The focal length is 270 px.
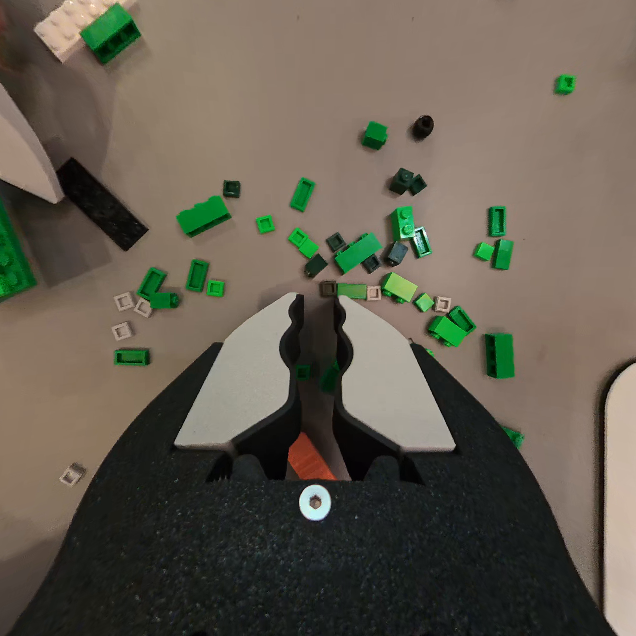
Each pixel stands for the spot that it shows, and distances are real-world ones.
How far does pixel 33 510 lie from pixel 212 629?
183mm

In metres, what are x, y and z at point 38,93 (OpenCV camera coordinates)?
(-0.139, -0.111, 0.133)

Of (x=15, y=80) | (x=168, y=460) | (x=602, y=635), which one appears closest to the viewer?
(x=602, y=635)

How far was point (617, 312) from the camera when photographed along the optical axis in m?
0.157

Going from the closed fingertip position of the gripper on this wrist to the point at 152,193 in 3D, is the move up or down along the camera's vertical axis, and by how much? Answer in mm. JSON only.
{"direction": "up", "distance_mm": 55}

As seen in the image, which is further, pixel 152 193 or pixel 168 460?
pixel 152 193

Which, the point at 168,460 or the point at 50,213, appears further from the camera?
the point at 50,213

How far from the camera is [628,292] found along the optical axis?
0.513 ft

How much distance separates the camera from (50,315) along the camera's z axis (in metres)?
0.138

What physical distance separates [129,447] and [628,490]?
257 millimetres

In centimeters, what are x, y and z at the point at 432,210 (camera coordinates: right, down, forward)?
(6.4, -5.9, 14.8)

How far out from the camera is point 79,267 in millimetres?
138

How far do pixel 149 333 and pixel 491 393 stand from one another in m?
0.194

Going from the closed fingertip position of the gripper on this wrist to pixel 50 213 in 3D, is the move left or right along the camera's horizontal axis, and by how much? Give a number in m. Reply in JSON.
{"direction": "left", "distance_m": 0.137}

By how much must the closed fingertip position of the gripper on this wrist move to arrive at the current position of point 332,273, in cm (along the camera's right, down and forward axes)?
(0.8, -1.5, 0.3)

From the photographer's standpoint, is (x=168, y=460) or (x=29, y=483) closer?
(x=168, y=460)

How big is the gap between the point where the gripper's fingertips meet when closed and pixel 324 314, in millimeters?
10

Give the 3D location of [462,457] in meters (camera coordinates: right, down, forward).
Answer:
(0.033, 0.032, 0.061)

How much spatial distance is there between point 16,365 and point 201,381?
0.136 m

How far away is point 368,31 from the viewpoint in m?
0.140

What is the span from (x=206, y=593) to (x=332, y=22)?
0.722ft

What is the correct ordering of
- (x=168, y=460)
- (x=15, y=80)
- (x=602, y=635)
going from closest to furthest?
1. (x=602, y=635)
2. (x=168, y=460)
3. (x=15, y=80)

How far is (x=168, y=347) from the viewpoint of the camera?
14.3cm

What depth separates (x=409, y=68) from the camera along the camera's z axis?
14.3 centimetres

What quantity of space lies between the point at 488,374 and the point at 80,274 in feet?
0.748

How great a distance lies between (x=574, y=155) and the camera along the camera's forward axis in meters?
0.150

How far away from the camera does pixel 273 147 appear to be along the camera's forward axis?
0.463ft
